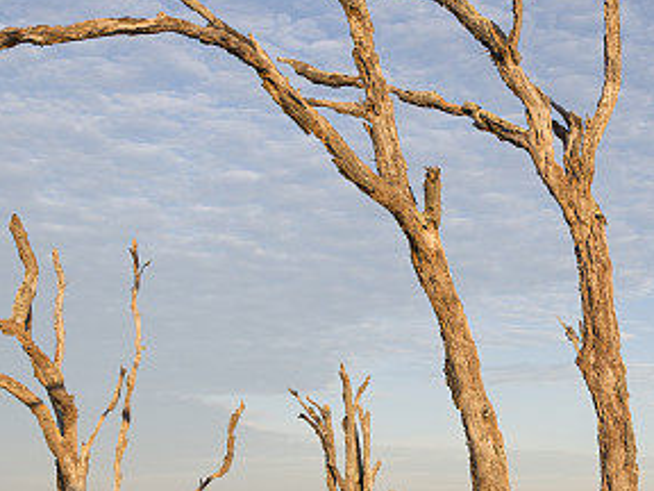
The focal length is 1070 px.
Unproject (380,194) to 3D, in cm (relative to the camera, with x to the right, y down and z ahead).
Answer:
(38, -34, 725)

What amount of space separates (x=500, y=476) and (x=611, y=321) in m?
1.49

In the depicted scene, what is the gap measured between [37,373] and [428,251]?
25.9 feet

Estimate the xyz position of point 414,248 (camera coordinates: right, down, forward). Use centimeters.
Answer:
(62, 3, 739)

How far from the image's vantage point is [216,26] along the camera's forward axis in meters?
7.17

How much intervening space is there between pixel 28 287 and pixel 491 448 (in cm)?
816

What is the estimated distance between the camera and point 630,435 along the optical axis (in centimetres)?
770

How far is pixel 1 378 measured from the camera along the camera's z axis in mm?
13491

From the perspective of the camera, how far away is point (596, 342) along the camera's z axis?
7.72m

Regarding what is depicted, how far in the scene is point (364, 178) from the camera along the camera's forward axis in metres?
7.17

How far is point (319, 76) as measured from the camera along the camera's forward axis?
7738 mm

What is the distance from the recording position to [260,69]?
7244 millimetres

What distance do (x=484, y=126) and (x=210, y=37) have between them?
2.11 m

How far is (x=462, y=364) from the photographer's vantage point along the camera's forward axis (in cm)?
732

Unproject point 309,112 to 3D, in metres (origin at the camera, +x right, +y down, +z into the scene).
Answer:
(-0.08, -0.86, 7.20)

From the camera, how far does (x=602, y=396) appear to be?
7666mm

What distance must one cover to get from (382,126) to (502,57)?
123 centimetres
